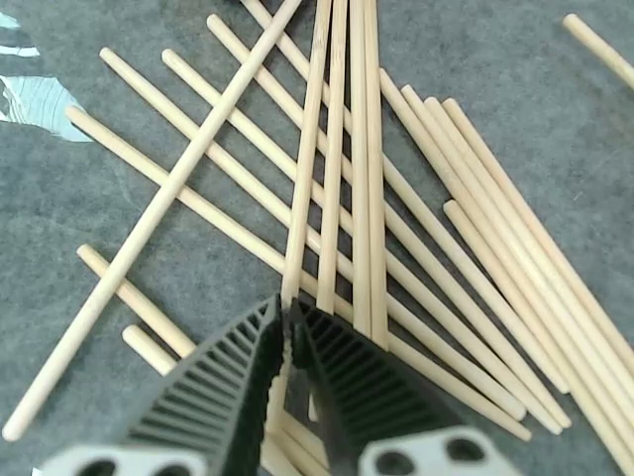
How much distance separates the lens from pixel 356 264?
147 mm

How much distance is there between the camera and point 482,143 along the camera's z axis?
0.554ft

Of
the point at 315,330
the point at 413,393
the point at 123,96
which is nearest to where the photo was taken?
the point at 413,393

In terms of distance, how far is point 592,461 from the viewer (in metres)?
0.148

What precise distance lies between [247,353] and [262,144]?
0.273ft

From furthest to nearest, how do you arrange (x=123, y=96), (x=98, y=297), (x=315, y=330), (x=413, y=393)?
(x=123, y=96)
(x=98, y=297)
(x=315, y=330)
(x=413, y=393)

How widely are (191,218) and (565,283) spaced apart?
132mm

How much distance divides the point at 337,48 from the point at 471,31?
0.199 feet

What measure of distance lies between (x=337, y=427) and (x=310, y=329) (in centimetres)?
3.3

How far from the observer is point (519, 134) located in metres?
0.178

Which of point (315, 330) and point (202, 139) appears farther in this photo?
point (202, 139)

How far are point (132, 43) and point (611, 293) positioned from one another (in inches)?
7.88

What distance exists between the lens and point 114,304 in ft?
0.473

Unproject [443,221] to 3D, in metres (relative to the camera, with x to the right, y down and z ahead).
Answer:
(0.047, -0.006, 0.165)

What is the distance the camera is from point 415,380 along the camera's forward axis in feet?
0.298

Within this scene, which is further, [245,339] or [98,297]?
[98,297]

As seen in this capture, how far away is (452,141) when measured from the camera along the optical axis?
0.167m

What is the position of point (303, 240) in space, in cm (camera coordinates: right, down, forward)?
(-0.4, 0.0, 15.2)

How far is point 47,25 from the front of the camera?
0.541 feet

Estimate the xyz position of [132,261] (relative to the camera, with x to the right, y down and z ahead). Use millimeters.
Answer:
(-60, 7, 146)

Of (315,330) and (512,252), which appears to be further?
(512,252)

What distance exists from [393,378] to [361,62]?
11.9 centimetres

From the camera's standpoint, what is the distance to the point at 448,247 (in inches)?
6.21
